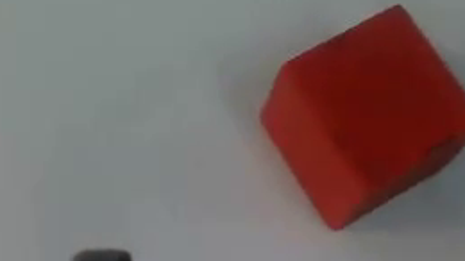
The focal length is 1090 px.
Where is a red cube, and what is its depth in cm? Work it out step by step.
Location: (367, 111)
Opposite edges: (289, 163), (444, 64)
Size in pixels = sqrt((444 - 289)^2 + (163 - 64)^2) = 184 px
Actual size: about 6.3 cm
Distance = focal length * actual size / size in pixels = 1090 * 6.3 / 184 = 37.3 cm
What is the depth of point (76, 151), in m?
0.39
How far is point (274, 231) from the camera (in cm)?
38.0
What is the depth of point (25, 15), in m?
0.41
